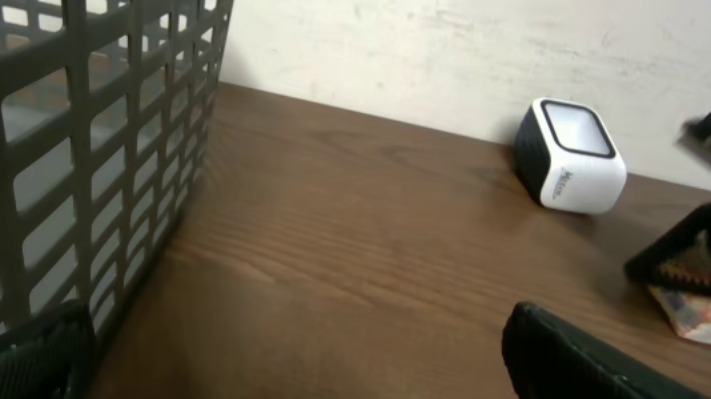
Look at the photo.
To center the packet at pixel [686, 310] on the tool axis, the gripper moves 31.6 cm to the right and 18.0 cm down.
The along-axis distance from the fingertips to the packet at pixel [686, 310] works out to 19.3 cm.
